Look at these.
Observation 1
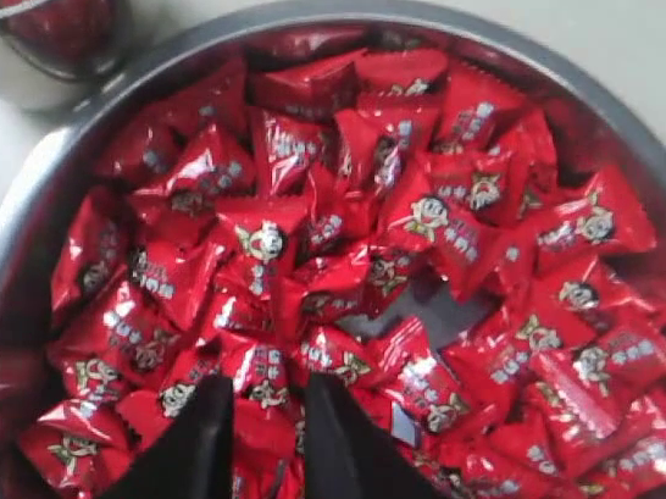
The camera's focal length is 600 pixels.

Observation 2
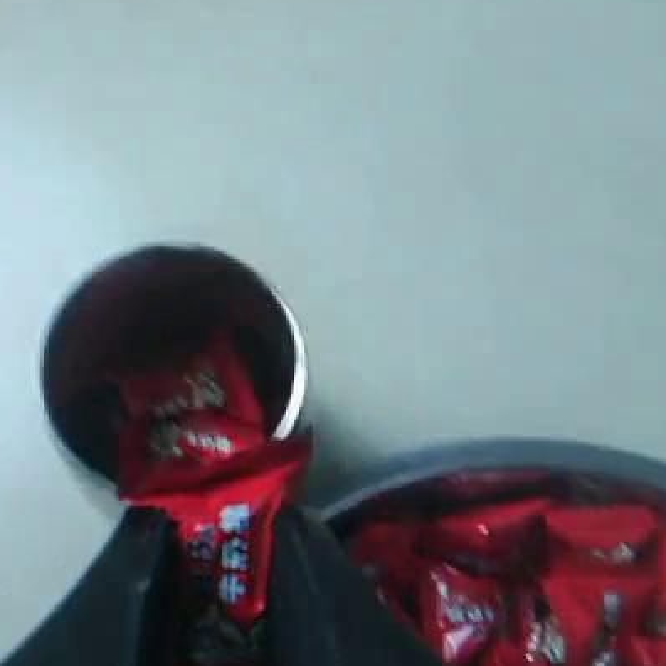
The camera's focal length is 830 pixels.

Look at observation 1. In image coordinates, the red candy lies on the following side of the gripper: left.
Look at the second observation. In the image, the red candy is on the right.
